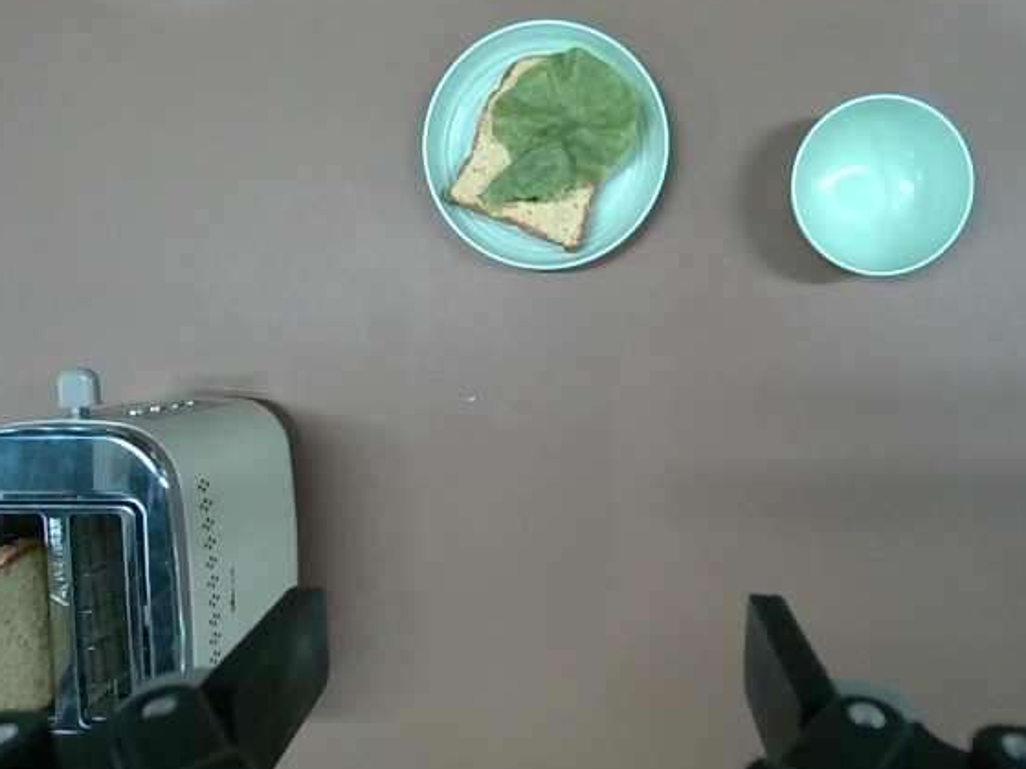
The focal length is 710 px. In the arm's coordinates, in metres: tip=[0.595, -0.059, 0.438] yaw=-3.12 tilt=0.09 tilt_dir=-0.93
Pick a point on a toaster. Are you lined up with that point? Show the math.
Toaster: at (158, 503)
Spot straight below the gripper: (599, 429)
Offset right in the picture: about -0.274 m
Offset up in the picture: about -0.024 m
Picture right, in the arm's axes = (cos(yaw), sin(yaw)) = (cos(-3.12), sin(-3.12)) = (-1.000, -0.022)
Picture up, in the arm's axes = (-sin(yaw), cos(yaw)) = (0.022, -1.000)
Move = offset right * picture right + offset up * picture up = -0.274 * (-1.000, -0.022) + (-0.024) * (0.022, -1.000) = (0.273, 0.030) m
New position = tip + move = (0.595, -0.059) + (0.273, 0.030) = (0.868, -0.029) m
Distance to move = sqrt(0.273^2 + 0.030^2) = 0.275 m
Lined up (within 0.02 m)? 0.275 >= 0.02, so no
